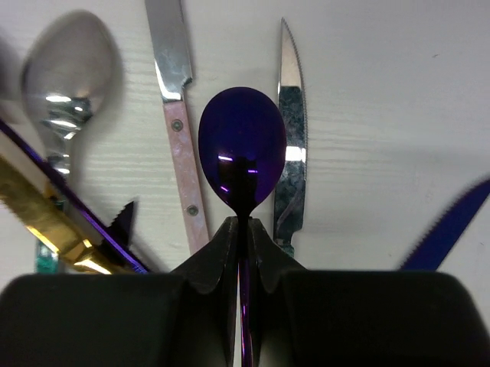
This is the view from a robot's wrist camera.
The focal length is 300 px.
Seen from the camera, the offset of the gold knife at x=48, y=223 from the teal-handled knife at x=289, y=194 is 12.6 centimeters to the left, 1.5 centimeters down and 1.2 centimeters back.
Relative to the teal-handled knife at x=289, y=194, the silver spoon at x=70, y=64 is on the left in the image.
In this photo, the way the pink-handled knife at x=165, y=19 must go, left or right, to reach the purple spoon at x=242, y=131 is right.
The blue serrated knife at x=429, y=254 is the target; the vertical direction the teal-handled knife at x=289, y=194 needs to travel in the image is down.
To place the silver spoon at x=70, y=64 at the blue serrated knife at x=429, y=254, the robot would have to move it horizontally to the right in the image.
Vertical direction in the photo, the silver spoon at x=70, y=64 to the gold knife at x=48, y=223: down.
